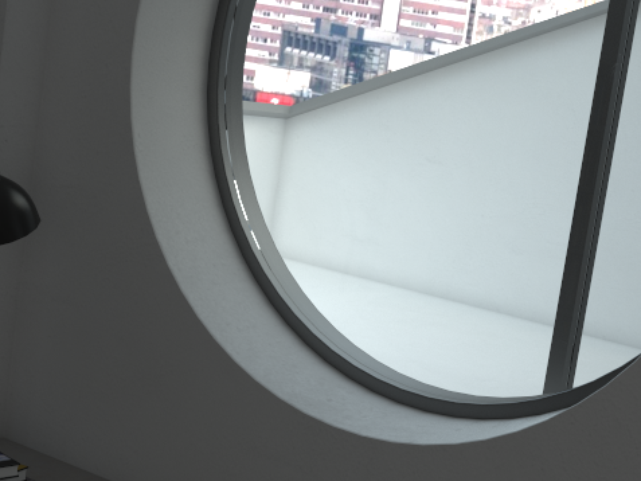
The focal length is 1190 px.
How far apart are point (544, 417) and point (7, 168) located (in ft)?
4.67

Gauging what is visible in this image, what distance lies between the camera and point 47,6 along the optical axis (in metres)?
2.95

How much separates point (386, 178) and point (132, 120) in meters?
20.2

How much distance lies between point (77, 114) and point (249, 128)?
65.9ft

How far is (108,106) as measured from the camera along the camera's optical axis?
286cm

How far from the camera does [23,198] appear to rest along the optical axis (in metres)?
2.63

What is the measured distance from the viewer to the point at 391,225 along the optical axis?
2293 cm

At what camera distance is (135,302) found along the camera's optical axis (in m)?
2.83

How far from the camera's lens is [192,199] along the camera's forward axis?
2.93 m

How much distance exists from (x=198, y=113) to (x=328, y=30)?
1197 inches

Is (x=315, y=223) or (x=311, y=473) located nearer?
(x=311, y=473)

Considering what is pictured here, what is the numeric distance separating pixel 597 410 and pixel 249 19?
1838 centimetres

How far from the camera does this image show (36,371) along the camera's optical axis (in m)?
3.03

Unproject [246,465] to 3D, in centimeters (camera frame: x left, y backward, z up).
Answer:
(16, -265, -49)

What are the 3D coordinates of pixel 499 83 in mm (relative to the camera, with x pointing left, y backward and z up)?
(-3396, -22455, 2984)

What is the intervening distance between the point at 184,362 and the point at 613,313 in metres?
37.1

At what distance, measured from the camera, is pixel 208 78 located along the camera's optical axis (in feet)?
9.91

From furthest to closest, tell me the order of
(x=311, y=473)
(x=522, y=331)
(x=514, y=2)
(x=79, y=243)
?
(x=514, y=2) → (x=522, y=331) → (x=79, y=243) → (x=311, y=473)

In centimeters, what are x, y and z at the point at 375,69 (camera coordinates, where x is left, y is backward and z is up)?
(-154, -3319, 477)

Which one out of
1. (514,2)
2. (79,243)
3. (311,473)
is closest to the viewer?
(311,473)

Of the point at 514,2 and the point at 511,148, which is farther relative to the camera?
the point at 514,2

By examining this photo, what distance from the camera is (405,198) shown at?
75.1 feet

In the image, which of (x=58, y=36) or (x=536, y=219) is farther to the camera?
(x=536, y=219)
